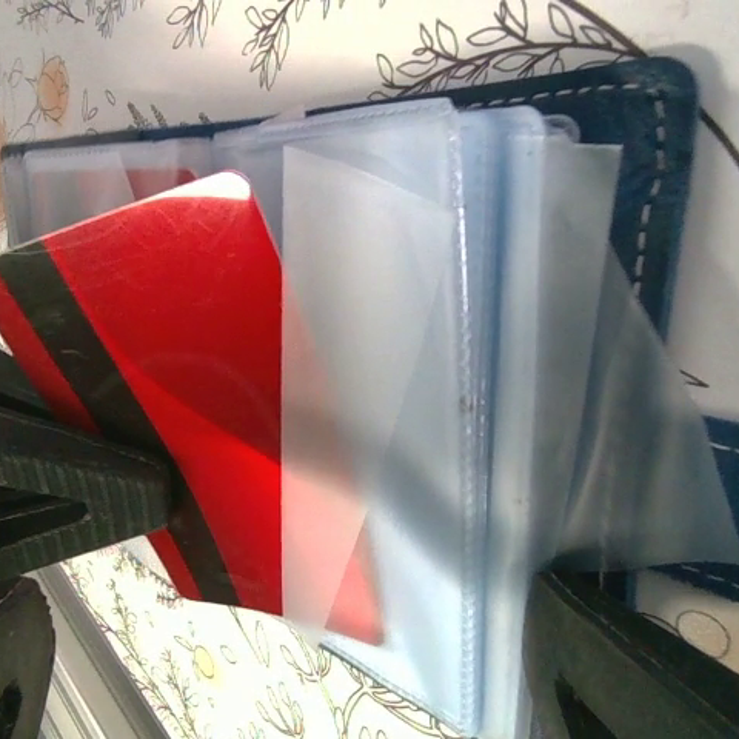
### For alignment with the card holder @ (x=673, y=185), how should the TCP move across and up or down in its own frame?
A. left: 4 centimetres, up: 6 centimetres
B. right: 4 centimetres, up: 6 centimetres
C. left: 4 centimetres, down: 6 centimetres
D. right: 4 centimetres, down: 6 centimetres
B

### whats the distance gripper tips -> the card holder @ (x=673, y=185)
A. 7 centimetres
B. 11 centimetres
A

